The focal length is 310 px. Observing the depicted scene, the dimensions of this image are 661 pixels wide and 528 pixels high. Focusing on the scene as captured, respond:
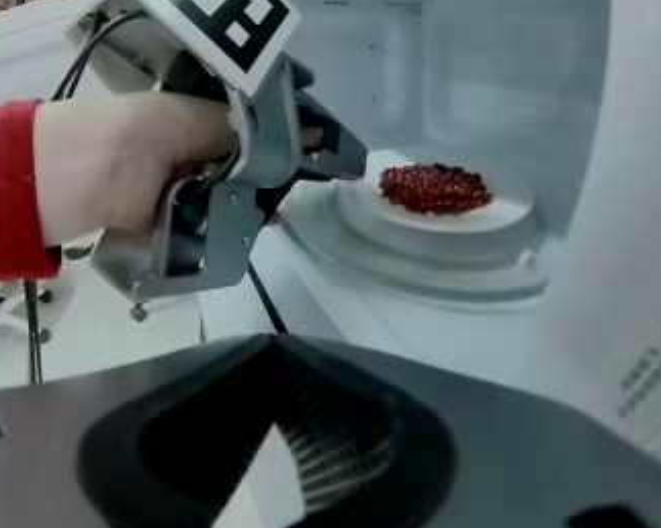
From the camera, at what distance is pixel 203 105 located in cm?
11.1

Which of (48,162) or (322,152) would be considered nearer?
(48,162)

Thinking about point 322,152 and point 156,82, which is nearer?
point 156,82

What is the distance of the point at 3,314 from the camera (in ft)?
2.76

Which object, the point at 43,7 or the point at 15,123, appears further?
the point at 43,7

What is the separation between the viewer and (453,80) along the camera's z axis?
286mm

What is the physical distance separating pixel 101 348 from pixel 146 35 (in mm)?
1239

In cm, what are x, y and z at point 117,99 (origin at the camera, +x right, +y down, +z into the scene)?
(-8.4, -6.2, 9.0)

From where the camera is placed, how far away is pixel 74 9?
0.12 metres

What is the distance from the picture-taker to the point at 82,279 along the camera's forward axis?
1217mm

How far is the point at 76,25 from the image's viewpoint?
0.07m

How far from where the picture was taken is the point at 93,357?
938 mm

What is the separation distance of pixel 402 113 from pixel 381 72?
54mm

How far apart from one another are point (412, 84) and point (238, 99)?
0.929 ft

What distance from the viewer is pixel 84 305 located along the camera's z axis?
1101 mm

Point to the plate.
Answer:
(490, 217)

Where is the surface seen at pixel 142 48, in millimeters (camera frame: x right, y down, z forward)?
(-82, -93, 97)

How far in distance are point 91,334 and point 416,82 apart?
1334 millimetres
